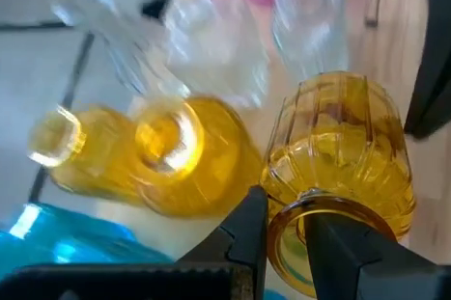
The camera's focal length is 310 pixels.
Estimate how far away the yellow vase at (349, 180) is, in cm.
10.4
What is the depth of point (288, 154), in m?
0.102
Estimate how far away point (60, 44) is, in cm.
191.2
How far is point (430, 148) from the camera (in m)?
0.347
